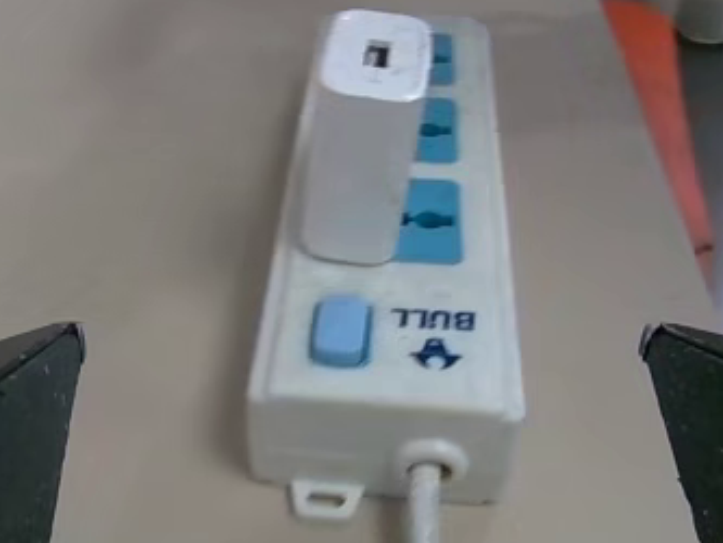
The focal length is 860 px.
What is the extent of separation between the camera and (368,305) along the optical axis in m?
0.176

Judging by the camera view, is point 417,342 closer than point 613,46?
Yes

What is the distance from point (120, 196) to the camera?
0.234m

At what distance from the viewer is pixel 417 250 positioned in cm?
19.2

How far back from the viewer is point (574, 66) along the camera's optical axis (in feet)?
0.981

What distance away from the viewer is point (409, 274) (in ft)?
0.613

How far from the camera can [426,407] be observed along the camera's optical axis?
16.4cm

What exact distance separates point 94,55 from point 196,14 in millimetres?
43

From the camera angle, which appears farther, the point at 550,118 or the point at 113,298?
the point at 550,118

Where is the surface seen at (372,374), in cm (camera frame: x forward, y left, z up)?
(16.7, -0.2, -2.0)

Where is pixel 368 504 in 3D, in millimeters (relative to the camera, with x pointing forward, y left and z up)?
(173, -1, -47)

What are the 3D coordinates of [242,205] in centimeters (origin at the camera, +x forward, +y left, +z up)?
(23.4, 3.3, 1.8)

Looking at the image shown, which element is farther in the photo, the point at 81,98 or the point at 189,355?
the point at 81,98

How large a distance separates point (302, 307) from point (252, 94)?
0.117 m

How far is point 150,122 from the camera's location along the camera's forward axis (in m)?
0.261

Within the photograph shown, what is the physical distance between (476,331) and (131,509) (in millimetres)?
78

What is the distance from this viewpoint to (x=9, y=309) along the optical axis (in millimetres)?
202

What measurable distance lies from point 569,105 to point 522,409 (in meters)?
0.145

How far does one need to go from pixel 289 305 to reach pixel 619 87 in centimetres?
16.2

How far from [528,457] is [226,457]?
6.4 centimetres

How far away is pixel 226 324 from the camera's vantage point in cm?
20.3
